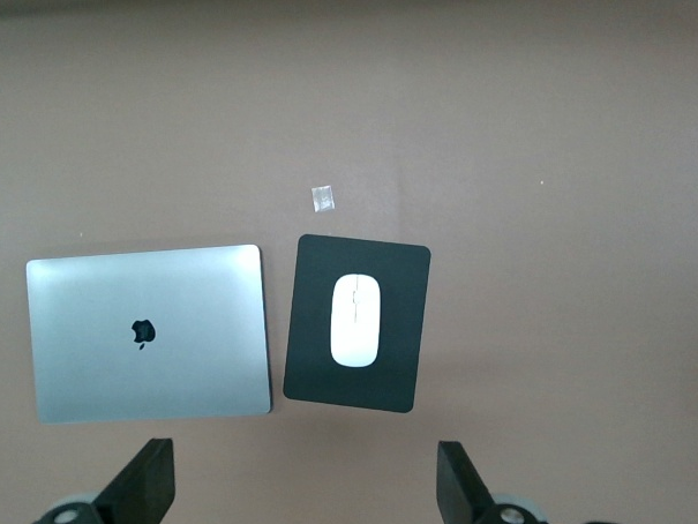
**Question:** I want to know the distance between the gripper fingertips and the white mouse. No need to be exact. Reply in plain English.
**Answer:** Straight-line range from the fingertips to the white mouse: 38 centimeters.

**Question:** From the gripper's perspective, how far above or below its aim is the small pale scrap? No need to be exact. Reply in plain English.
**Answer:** Measured in the wrist cam image, the small pale scrap's vertical distance from the end effector's aim line is 14 centimeters up.

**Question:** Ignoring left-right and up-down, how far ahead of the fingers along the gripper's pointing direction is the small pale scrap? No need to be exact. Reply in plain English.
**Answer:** Counting only the direction the gripper points, the small pale scrap is ahead of the jaw tips by 40 centimeters.

